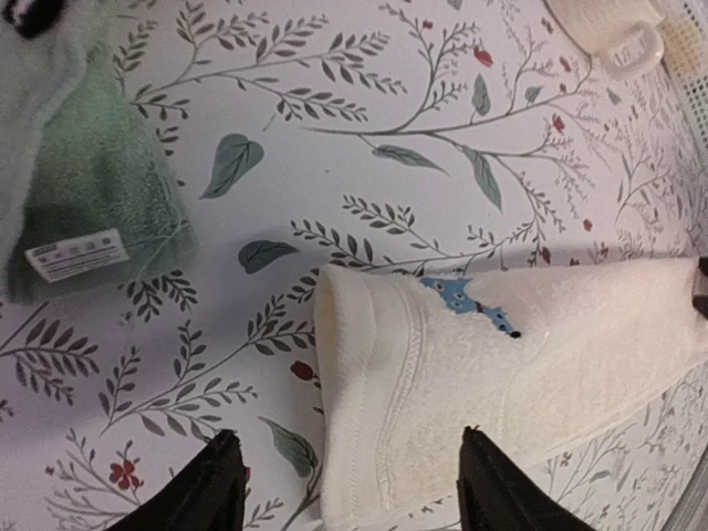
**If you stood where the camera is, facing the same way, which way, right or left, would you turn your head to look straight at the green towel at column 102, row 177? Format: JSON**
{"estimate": "left"}

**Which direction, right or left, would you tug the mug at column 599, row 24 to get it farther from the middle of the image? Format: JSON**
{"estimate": "right"}

